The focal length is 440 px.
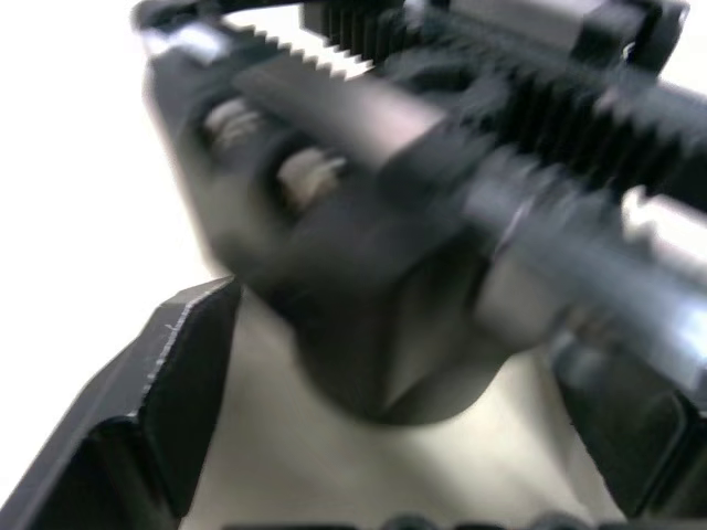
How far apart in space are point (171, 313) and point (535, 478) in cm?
7.9

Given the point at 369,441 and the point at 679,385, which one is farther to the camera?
the point at 369,441

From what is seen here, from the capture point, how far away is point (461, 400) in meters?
0.087

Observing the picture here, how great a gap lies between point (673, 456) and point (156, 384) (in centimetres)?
7.5

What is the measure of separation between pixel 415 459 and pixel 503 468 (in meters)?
0.019

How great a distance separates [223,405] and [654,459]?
0.076 m

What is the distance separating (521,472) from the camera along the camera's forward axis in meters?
0.091

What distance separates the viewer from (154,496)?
6.4cm

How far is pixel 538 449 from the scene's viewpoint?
0.305ft

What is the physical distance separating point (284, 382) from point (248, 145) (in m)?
0.051

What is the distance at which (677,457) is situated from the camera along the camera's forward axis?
0.061m

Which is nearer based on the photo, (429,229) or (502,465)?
(429,229)

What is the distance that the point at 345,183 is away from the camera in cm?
6.4

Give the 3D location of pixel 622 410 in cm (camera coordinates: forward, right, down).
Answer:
(7.2, 4.5, 2.4)

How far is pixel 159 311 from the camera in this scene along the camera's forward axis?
0.073 metres

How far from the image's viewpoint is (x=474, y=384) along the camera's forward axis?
8.3cm

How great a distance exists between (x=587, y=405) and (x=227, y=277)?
0.252ft

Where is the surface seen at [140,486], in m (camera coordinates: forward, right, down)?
(0.062, -0.031, 0.032)

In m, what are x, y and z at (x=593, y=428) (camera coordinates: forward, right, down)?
(0.080, 0.045, 0.031)

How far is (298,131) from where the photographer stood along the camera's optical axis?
0.067 m
